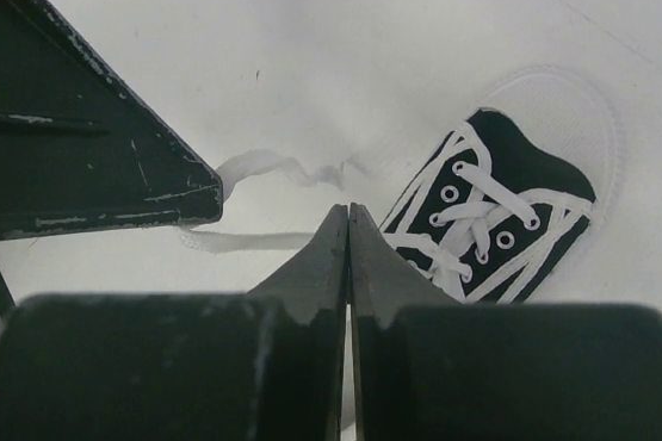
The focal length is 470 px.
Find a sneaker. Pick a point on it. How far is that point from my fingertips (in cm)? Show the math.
Where the fingertips would meet: at (348, 217), depth ≈ 14.9 cm
Sneaker: at (496, 209), depth ≈ 22.7 cm
Ahead = object depth − fingertip depth = 22.7 − 14.9 = 7.8 cm
Right of the fingertips ≈ 7.1 cm
Down from the fingertips ≈ 0.5 cm
Total distance = √(ahead² + right² + down²) = √(7.8² + 7.1² + 0.5²) = 10.6 cm
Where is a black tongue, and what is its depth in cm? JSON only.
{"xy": [523, 167], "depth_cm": 23.5}
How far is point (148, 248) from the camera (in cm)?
34.5
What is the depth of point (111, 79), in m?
0.110
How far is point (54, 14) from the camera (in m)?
0.100
